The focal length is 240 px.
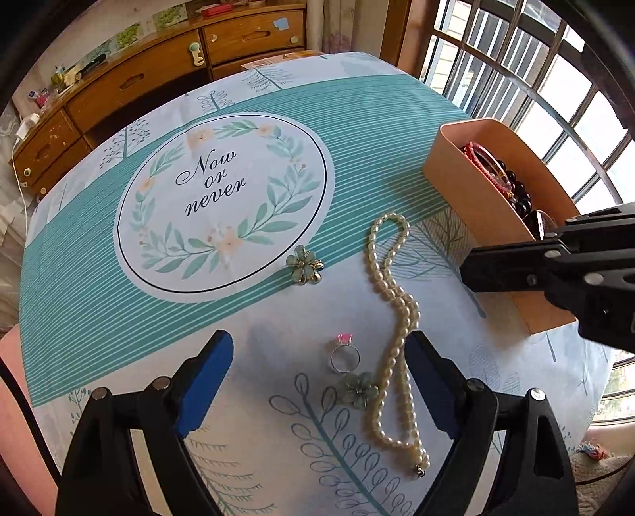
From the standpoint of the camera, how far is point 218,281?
0.148 meters

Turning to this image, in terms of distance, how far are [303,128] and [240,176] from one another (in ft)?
0.264

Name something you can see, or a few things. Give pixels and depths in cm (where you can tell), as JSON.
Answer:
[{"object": "pearl necklace", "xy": [404, 319]}, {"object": "tabletop", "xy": [99, 286]}, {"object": "silver ring", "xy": [344, 357]}, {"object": "peach box", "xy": [468, 191], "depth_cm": 14.9}]

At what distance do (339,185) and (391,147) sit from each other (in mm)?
74

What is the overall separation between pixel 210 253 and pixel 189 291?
29 millimetres

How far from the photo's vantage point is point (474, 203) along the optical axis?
0.488 ft

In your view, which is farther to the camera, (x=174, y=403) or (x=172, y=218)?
(x=172, y=218)

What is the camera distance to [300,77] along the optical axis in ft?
0.833

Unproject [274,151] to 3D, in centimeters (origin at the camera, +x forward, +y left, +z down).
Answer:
(19.1, 3.6, -10.1)

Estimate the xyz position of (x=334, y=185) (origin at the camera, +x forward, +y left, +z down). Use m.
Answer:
(0.177, -0.014, -0.063)

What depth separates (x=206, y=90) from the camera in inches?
9.83

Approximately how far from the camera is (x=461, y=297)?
14.6cm

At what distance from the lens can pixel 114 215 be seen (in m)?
0.169

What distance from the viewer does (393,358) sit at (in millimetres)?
129

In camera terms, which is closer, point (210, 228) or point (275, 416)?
point (275, 416)

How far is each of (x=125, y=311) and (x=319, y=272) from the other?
0.479 feet

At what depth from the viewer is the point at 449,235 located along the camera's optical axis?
0.537ft

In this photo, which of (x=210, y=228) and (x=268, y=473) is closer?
(x=268, y=473)
